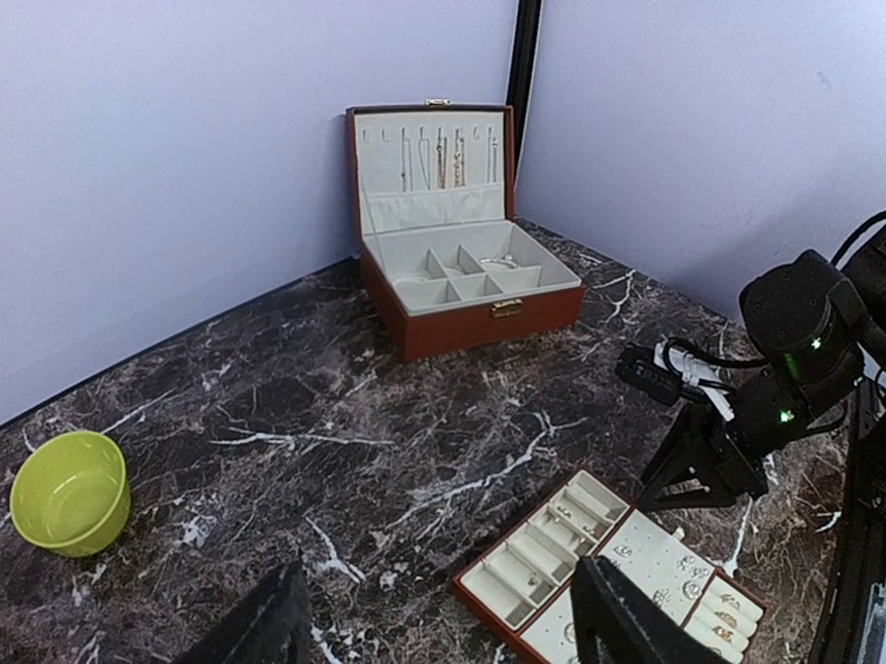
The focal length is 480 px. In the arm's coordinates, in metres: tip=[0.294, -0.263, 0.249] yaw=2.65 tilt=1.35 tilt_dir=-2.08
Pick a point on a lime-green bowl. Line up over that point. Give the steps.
Lime-green bowl: at (69, 498)
Where the gripper would land: below the image
Error right in the image ≈ -0.301 m
Error up in the image ≈ 0.121 m
Image right, in the arm's axes = (cos(yaw), sin(yaw)) = (cos(2.65), sin(2.65)) = (-0.882, 0.472)
Image up, in the arm's axes = (-sin(yaw), cos(yaw)) = (-0.472, -0.882)
Move = error right × image right + error up × image up = -0.301 × (-0.882, 0.472) + 0.121 × (-0.472, -0.882) = (0.208, -0.249) m
Target = tip + move = (0.294, -0.263) + (0.208, -0.249) = (0.502, -0.512) m
Length of the move = √(0.208² + (-0.249)²) = 0.324 m
Lined up already (within 0.02 m)? 0.324 ≥ 0.02, so no
